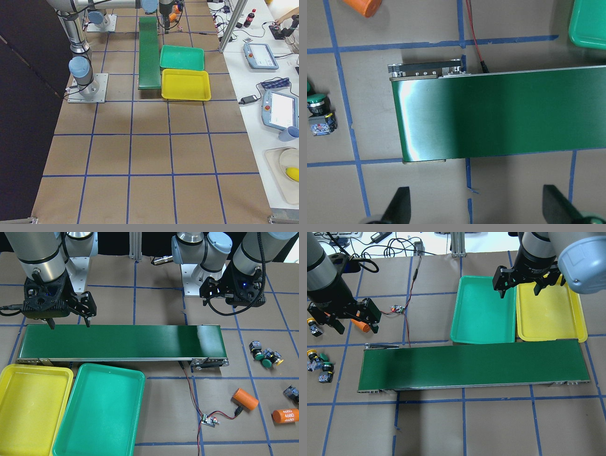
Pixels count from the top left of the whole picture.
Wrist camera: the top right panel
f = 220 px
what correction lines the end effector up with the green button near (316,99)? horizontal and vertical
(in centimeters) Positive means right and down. -27.7, -5.3
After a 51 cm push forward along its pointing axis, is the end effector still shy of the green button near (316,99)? no
